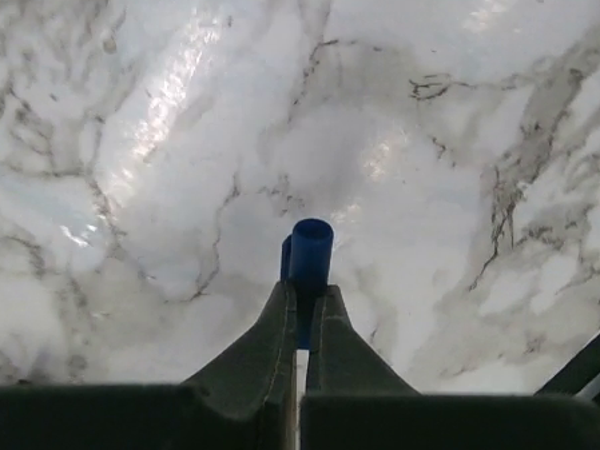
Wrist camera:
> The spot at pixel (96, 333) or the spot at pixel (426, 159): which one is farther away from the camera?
The spot at pixel (96, 333)
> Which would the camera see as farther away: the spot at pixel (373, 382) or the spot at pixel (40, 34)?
The spot at pixel (40, 34)
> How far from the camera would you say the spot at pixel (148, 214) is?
18.9 cm
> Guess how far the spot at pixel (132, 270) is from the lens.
19.8 cm
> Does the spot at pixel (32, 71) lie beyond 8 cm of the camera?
Yes
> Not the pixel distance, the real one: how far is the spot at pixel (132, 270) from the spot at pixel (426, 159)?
11.5 cm
